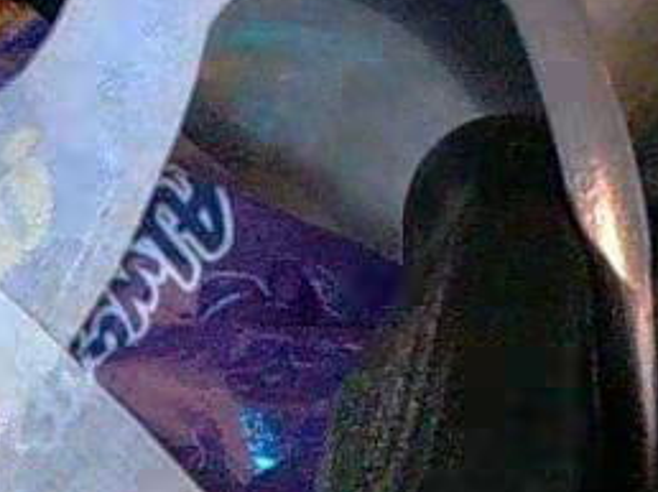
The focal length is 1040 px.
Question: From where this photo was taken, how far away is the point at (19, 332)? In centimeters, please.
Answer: 11.8cm

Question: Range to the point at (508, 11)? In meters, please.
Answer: 0.089m

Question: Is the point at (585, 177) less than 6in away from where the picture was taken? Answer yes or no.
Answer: Yes

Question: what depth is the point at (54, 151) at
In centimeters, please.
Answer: 12.1cm

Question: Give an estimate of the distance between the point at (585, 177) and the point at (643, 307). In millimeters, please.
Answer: 10mm

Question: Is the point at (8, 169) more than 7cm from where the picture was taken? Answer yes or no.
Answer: Yes

